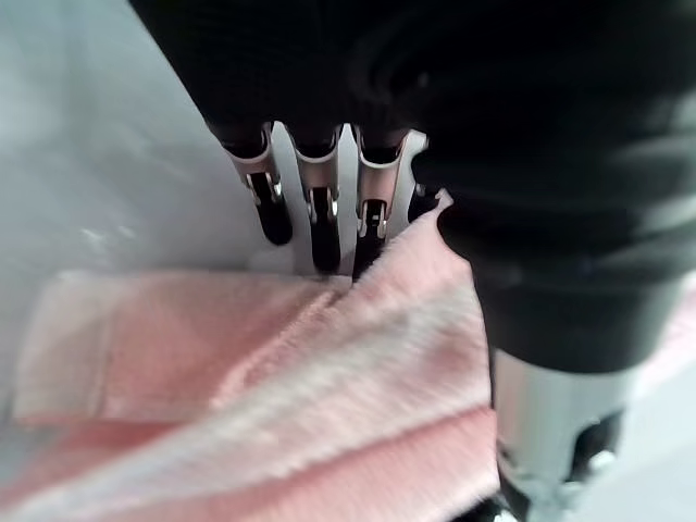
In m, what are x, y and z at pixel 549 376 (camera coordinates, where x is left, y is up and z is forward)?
(-0.036, -0.018, 0.064)

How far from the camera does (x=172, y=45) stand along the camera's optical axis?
6.2 centimetres

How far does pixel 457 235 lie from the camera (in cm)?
6.5

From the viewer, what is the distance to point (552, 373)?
63 mm

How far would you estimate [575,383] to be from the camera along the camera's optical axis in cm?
6.3

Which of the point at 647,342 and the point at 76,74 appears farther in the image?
the point at 76,74

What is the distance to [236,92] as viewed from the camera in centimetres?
7.4

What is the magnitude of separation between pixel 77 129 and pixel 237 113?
77 mm

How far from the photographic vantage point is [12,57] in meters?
0.105

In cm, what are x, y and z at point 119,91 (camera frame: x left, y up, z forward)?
(8.0, 6.4, 11.4)

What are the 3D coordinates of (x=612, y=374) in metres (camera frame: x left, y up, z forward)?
(-0.046, -0.017, 0.061)

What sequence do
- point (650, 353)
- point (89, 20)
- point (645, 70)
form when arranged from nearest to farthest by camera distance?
point (645, 70) < point (650, 353) < point (89, 20)

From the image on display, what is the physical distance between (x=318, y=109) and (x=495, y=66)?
3.8 centimetres

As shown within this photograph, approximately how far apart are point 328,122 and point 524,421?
80 millimetres

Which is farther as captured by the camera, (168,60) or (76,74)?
(76,74)

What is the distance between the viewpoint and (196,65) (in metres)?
0.066

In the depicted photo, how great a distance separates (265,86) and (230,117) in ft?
0.055

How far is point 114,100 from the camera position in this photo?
115mm

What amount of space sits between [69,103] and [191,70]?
8.0cm

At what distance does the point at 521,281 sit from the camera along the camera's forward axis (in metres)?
0.057

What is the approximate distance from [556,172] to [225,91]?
0.067 metres

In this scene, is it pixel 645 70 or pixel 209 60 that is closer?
pixel 645 70

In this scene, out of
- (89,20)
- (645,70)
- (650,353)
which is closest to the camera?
(645,70)
